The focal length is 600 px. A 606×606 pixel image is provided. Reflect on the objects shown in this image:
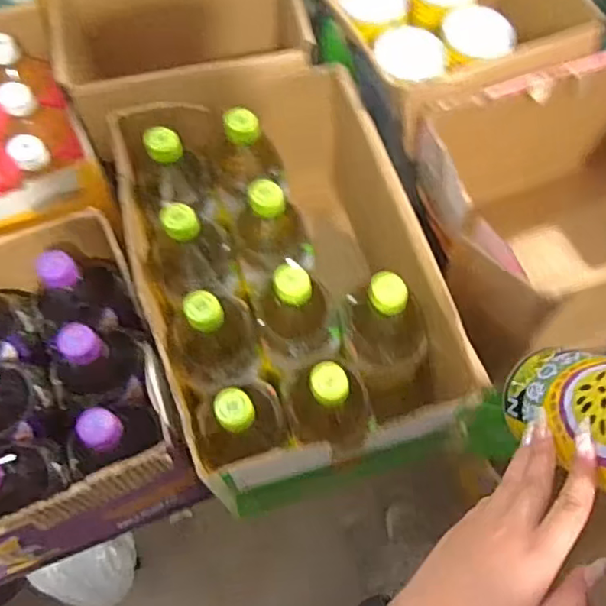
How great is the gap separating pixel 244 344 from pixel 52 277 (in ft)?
0.60

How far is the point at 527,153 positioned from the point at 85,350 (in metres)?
0.67

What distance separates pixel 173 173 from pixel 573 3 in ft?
1.66

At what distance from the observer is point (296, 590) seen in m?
1.33

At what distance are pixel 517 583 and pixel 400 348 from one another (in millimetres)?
299

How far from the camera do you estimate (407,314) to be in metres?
0.58

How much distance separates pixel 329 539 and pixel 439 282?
39.45 inches

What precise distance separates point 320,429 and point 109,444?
0.597ft

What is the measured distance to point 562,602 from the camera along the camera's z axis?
0.31 meters

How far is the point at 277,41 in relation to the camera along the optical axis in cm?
84.2

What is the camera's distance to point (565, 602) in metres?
0.31

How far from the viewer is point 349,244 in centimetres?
80.2

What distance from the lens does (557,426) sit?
0.37 m

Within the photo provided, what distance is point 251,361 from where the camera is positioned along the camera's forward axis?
58.3cm

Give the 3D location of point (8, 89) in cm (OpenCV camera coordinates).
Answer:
(-30.1, -21.5, 65.0)

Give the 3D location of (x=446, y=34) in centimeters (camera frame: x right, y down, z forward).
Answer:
(16.4, -29.5, 67.9)

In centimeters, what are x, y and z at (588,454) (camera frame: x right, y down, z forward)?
(16.3, 8.7, 32.4)

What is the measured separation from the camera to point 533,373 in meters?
0.41
